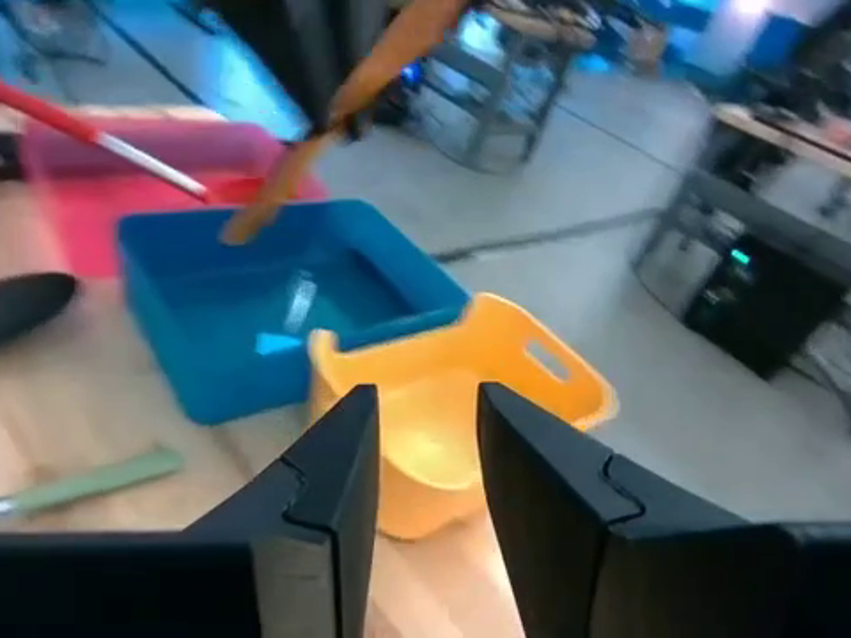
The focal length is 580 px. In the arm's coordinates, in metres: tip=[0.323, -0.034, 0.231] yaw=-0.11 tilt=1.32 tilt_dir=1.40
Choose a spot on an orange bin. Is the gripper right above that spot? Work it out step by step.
Orange bin: pixel (428, 369)
Going straight down, the gripper lands: below the image
Offset right in the image ≈ 0.079 m
Offset up in the image ≈ 0.291 m
Image right, in the arm's axes = (cos(yaw), sin(yaw)) = (cos(-0.11), sin(-0.11)) = (0.994, -0.110)
Image up, in the arm's axes = (-sin(yaw), cos(yaw)) = (0.110, 0.994)
Move = offset right × image right + offset up × image up = 0.079 × (0.994, -0.110) + 0.291 × (0.110, 0.994) = (0.111, 0.281) m
Goal = tip + move = (0.323, -0.034) + (0.111, 0.281) = (0.434, 0.247) m
Length of the move = √(0.111² + 0.281²) = 0.302 m
Lined up (within 0.02 m)? 0.302 ≥ 0.02, so no
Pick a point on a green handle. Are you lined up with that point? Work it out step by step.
Green handle: pixel (121, 475)
Going straight down, the gripper lands: below the image
Offset right in the image ≈ -0.120 m
Offset up in the image ≈ 0.147 m
Image right, in the arm's axes = (cos(yaw), sin(yaw)) = (cos(-0.11), sin(-0.11)) = (0.994, -0.110)
Image up, in the arm's axes = (-sin(yaw), cos(yaw)) = (0.110, 0.994)
Move = offset right × image right + offset up × image up = -0.120 × (0.994, -0.110) + 0.147 × (0.110, 0.994) = (-0.103, 0.159) m
Goal = tip + move = (0.323, -0.034) + (-0.103, 0.159) = (0.220, 0.125) m
Length of the move = √((-0.103)² + 0.159²) = 0.189 m
Lined up (within 0.02 m)? 0.189 ≥ 0.02, so no
